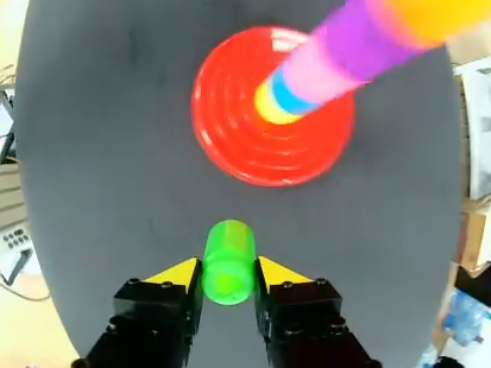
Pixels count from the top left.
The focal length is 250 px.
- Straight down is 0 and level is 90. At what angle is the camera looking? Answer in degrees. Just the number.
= 10
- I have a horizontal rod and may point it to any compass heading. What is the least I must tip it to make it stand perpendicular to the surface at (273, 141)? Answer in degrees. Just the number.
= 88
